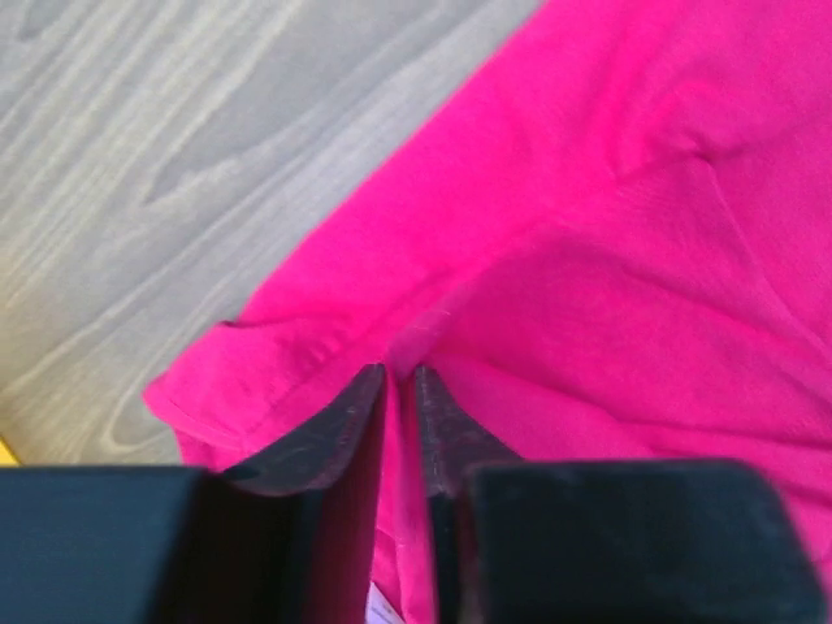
Would turning the camera left reduce the error in centring the red fabric at (596, 241)?
Answer:
no
If only the right half of the picture were blacked out, would the red fabric at (596, 241) be mostly blacked out too?
Answer:
yes
